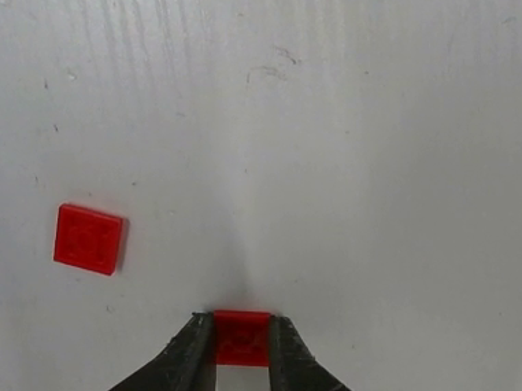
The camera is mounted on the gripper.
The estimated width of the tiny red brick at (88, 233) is 0.7 inches.
